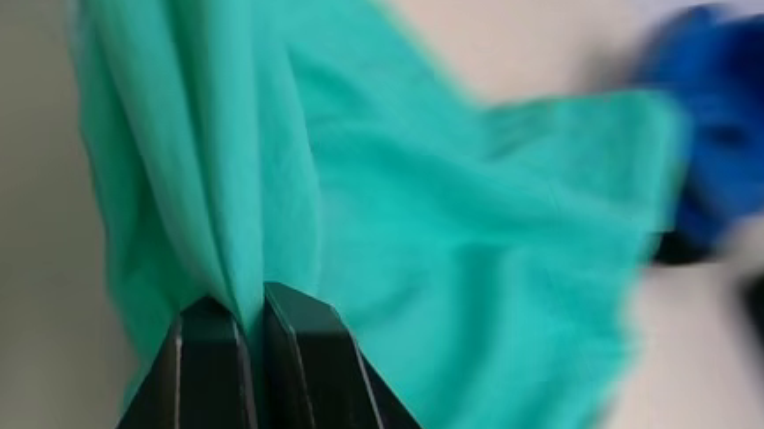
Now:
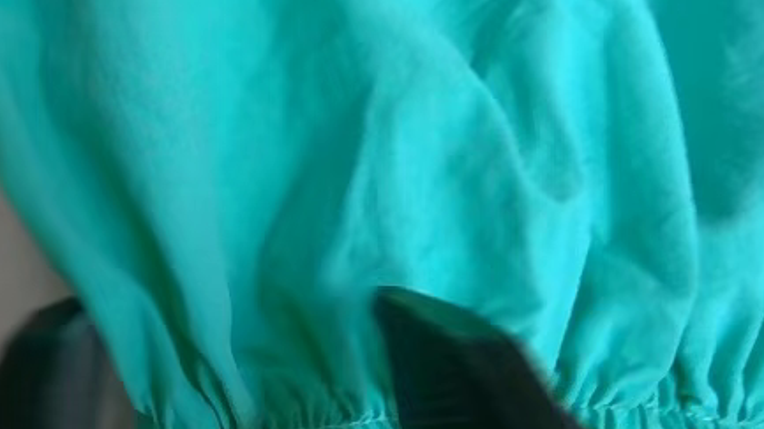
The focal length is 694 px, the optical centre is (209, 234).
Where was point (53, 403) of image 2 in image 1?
on the gripper
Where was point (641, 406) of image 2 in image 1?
out of view
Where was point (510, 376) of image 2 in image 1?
on the gripper
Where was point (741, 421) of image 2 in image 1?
out of view
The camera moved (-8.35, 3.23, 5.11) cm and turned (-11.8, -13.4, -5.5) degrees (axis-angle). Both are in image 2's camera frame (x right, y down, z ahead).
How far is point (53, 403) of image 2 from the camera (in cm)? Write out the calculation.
Same point in image 1: it moves with the camera, so can't triangulate
Estimated depth ≈ 7.4 cm
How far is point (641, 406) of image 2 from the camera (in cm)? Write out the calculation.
Same point in image 1: out of view, so can't triangulate
Estimated depth ≈ 11.3 cm
